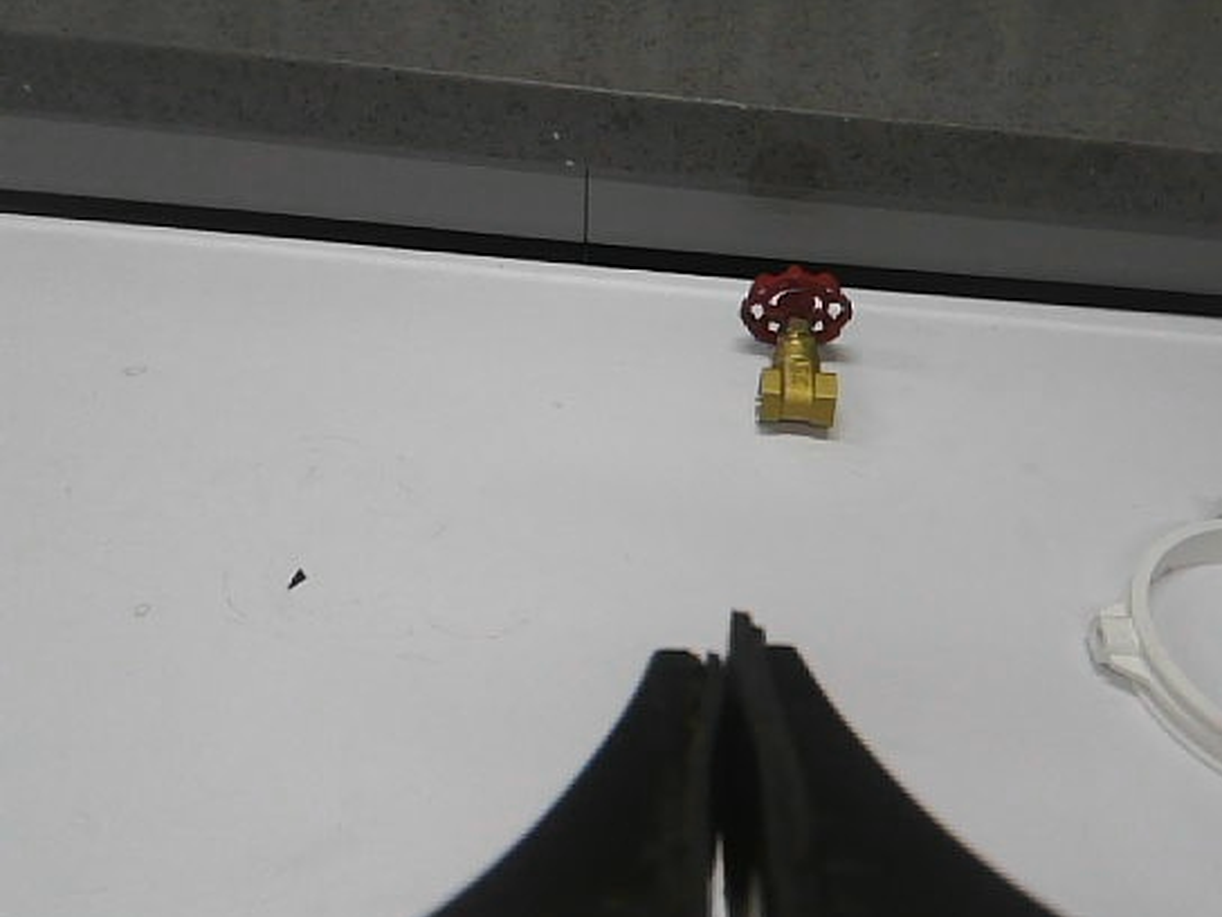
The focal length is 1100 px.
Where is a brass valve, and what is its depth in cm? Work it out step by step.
Location: (796, 309)
Opposite edges: (784, 421), (800, 269)
Size in the image = sqrt((800 - 784)^2 + (421 - 269)^2) = 153 px
Real size ≈ 7.1 cm
Distance from the camera = focal length * real size / size in the image = 1100 * 7.1 / 153 = 51.0 cm
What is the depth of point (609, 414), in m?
0.492
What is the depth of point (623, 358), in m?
0.522
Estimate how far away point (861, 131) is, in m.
0.521
